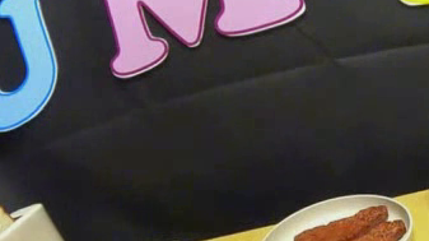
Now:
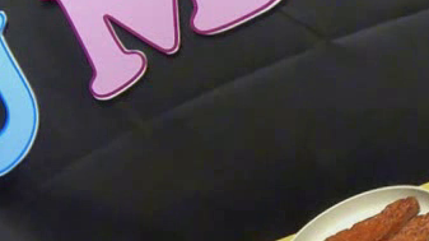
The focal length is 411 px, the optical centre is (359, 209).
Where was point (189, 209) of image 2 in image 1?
[178, 191]
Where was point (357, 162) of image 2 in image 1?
[338, 169]
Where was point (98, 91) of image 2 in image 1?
[118, 69]
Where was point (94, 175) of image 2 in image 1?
[97, 146]
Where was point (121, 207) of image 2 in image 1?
[116, 179]
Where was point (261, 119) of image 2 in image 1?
[261, 119]
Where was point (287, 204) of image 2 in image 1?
[271, 197]
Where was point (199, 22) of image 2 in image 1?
[222, 23]
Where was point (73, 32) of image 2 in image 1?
[106, 11]
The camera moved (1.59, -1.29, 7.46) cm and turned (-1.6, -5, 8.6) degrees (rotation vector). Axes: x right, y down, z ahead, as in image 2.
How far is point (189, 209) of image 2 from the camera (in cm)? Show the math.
Match in image 1: (178, 191)
Lens distortion: too large to triangulate
Estimated depth ≈ 65.9 cm
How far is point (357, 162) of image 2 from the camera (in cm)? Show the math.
Match in image 1: (338, 169)
Lens distortion: too large to triangulate
Estimated depth ≈ 64.5 cm
